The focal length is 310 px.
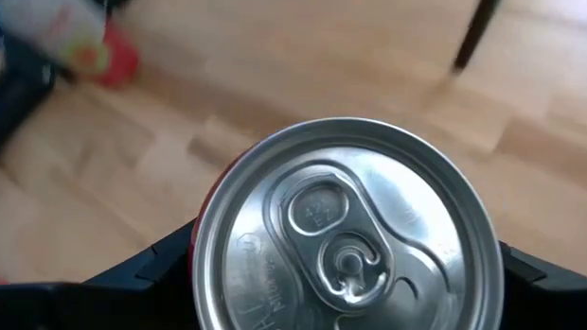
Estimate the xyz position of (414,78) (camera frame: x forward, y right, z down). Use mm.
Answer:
(284, 112, -81)

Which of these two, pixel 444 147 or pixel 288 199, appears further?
pixel 444 147

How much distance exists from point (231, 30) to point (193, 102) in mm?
97

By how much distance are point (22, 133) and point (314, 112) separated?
35.9 cm

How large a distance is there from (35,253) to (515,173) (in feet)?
1.476

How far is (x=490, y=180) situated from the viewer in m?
0.239

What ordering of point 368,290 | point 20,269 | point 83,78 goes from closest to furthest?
point 368,290 → point 20,269 → point 83,78

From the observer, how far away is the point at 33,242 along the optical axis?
0.315 m

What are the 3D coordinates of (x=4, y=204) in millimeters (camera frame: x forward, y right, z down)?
(341, -322, 44)

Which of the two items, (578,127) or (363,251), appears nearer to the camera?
(363,251)

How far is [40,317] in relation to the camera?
35 millimetres

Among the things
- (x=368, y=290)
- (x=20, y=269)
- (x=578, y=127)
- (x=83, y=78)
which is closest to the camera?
(x=368, y=290)

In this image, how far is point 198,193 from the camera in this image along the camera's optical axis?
11.52 inches

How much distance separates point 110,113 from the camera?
0.352 meters

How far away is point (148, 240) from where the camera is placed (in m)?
0.287

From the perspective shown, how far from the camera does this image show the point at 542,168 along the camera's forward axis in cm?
23.4

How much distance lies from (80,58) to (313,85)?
23.4 centimetres

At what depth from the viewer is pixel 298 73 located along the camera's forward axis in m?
0.313

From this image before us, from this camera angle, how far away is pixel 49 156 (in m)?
0.351

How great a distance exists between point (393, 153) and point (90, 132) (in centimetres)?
37.9

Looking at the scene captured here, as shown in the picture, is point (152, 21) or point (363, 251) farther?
point (152, 21)

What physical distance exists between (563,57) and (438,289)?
30.6 cm

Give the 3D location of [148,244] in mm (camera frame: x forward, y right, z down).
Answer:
(286, -136, 74)
